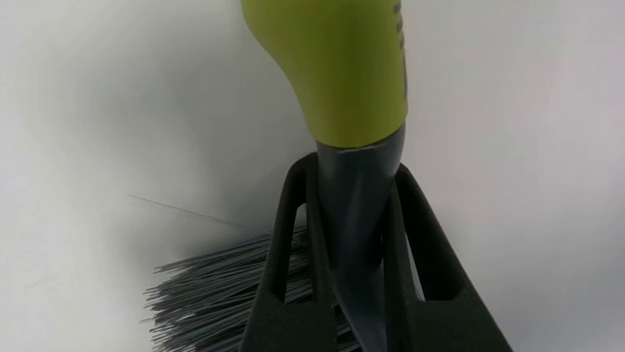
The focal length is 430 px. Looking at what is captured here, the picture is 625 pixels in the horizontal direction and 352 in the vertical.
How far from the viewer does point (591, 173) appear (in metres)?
0.13

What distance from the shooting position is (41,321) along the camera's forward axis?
17.2cm

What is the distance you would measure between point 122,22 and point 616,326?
0.720 ft

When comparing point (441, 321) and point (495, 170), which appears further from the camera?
point (495, 170)

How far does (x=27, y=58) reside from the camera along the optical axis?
10.5cm

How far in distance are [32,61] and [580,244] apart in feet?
0.58

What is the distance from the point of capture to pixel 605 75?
109mm

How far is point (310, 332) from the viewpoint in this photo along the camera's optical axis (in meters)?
0.08

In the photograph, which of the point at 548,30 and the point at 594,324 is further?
the point at 594,324

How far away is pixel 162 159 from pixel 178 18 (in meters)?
0.04

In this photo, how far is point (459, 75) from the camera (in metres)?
0.11

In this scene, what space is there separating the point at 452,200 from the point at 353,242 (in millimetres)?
49

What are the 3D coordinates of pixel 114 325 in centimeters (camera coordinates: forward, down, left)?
(17.5, 6.2, 8.2)

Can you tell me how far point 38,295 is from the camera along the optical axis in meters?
0.16

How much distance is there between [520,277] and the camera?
0.16 meters

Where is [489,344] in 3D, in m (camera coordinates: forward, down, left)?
(0.070, 0.028, -0.030)

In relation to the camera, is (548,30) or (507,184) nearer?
(548,30)
